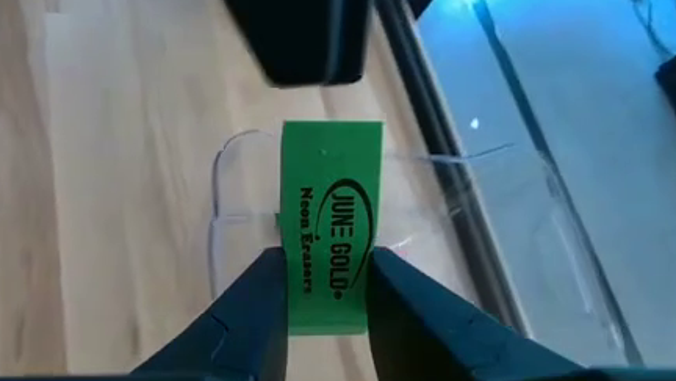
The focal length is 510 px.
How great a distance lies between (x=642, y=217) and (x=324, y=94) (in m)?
2.033

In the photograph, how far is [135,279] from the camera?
32.5 centimetres

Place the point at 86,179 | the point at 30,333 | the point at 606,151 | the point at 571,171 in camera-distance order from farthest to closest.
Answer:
the point at 606,151 → the point at 571,171 → the point at 86,179 → the point at 30,333

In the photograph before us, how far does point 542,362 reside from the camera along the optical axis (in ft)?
0.212

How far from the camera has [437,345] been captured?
0.070 metres

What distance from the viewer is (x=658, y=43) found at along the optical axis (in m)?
2.780

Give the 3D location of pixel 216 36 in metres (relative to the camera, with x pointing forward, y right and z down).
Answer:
(0.435, -0.107, -0.135)

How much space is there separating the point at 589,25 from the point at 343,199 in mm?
2856

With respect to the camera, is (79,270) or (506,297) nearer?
(79,270)

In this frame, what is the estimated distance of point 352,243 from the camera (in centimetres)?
10.0

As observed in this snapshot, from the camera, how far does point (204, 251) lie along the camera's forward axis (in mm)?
355

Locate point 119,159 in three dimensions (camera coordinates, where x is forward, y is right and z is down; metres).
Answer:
(0.351, -0.158, -0.023)

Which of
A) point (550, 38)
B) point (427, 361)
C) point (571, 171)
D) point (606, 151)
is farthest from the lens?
point (550, 38)

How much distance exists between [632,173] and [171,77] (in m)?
2.246

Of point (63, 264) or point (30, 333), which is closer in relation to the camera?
point (30, 333)

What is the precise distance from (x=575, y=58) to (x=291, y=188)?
2585 mm

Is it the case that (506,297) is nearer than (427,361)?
No

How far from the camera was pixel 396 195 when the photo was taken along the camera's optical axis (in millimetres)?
457

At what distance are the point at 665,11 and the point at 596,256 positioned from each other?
1816 mm

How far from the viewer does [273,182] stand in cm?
40.3

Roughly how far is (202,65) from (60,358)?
0.813ft

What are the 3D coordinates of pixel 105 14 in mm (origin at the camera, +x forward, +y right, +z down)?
(391, -188, -142)

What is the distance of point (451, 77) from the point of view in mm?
1970
